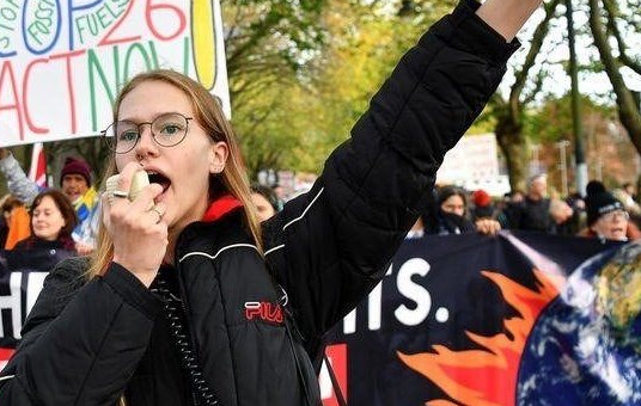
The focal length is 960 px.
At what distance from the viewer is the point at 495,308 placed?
4.62 m

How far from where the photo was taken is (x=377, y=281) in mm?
1759

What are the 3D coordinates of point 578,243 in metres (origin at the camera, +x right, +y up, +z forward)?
(1.26, -0.19, 4.74)

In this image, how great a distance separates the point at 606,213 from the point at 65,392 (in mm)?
5492

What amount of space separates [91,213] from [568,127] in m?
43.9

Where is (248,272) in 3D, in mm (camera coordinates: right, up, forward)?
(-121, -117, 1613)

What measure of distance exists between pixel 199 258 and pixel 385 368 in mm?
3039

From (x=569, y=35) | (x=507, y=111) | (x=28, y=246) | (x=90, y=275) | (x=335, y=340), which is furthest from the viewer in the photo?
(x=507, y=111)

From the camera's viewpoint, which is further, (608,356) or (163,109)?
(608,356)

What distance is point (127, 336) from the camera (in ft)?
4.66

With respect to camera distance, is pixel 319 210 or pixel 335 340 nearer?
pixel 319 210

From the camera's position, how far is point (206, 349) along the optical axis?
1.53 meters

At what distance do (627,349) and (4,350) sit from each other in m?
2.94

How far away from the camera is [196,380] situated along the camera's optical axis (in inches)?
60.2

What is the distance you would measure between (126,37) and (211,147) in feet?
15.6

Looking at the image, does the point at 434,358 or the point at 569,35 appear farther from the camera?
the point at 569,35

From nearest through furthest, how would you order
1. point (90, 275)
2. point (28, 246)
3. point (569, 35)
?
point (90, 275)
point (28, 246)
point (569, 35)

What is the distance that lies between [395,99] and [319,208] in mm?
239

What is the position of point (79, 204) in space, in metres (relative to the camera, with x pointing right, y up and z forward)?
(-1.61, -0.01, 6.40)

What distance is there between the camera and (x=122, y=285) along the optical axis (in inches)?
56.5

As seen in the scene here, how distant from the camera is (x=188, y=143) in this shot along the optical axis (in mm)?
1680

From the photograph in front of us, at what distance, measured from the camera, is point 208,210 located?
5.57 ft

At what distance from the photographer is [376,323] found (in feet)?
14.9
